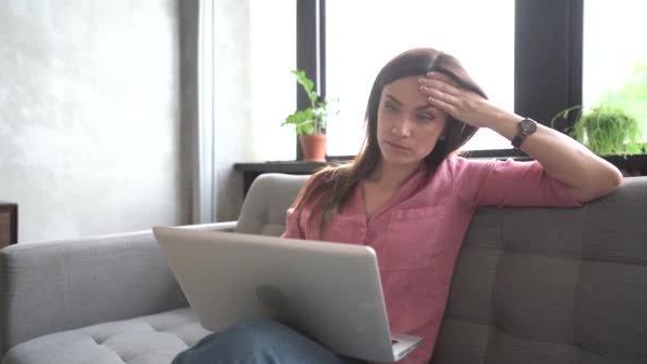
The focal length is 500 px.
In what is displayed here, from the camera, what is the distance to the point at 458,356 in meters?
1.01

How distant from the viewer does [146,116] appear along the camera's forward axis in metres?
2.34

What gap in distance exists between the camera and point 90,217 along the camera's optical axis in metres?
2.18

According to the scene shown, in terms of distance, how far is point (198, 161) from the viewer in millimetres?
2394

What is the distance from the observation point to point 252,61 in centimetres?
263

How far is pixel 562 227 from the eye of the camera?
0.95m

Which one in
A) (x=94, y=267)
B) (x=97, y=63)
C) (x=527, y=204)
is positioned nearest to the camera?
(x=527, y=204)

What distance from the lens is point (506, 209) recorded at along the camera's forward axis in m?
1.04

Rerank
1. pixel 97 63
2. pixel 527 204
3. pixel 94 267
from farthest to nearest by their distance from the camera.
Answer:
1. pixel 97 63
2. pixel 94 267
3. pixel 527 204

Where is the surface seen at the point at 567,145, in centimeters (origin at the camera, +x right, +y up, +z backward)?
(43, 7, -89)

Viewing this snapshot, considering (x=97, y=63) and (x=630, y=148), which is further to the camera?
(x=97, y=63)

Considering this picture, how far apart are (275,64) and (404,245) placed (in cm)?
196

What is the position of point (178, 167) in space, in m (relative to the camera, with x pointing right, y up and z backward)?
(-0.71, 0.07, -2.47)

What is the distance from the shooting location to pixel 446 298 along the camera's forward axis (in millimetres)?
1025

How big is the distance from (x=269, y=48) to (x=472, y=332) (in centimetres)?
207

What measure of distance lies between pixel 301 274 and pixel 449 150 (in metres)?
0.52

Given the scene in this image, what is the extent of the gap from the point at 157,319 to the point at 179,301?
148 millimetres

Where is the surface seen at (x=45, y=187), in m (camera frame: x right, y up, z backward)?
(-1.13, -0.02, -2.05)

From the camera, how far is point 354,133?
243cm

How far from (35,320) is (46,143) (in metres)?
1.00

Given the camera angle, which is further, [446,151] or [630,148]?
[630,148]

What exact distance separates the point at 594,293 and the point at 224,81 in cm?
201

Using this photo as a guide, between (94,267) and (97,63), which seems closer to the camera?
(94,267)
